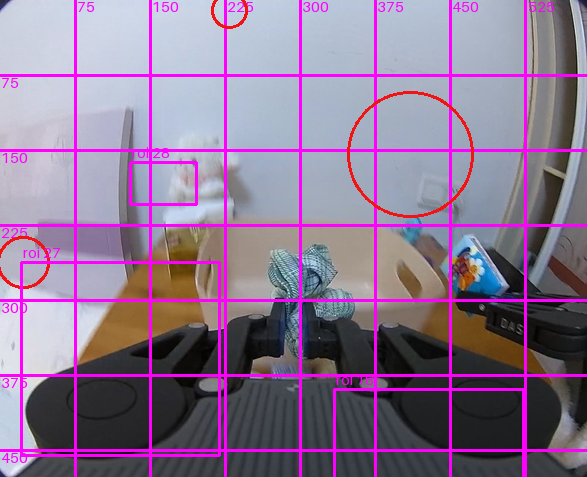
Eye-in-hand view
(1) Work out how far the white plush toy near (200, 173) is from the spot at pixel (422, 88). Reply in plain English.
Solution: roughly 58.4 centimetres
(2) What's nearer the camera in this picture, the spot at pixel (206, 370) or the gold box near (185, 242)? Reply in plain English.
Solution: It looks like the spot at pixel (206, 370) is nearer.
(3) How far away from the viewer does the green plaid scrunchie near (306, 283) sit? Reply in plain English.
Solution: I'd say 14.6 centimetres.
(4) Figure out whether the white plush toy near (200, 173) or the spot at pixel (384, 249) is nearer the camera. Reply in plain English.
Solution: The spot at pixel (384, 249).
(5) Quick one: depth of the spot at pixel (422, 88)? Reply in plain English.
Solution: Estimated at 57.4 centimetres.
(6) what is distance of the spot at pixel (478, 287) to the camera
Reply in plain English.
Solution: The spot at pixel (478, 287) sits about 19.9 centimetres away.
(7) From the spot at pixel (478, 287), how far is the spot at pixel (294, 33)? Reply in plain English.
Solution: ~62.7 centimetres
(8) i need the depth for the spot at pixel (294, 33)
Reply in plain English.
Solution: I'd estimate 50.8 centimetres.
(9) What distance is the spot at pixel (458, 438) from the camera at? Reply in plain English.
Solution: 3.6 centimetres.
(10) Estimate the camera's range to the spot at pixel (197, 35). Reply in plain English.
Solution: The spot at pixel (197, 35) sits about 48.8 centimetres away.
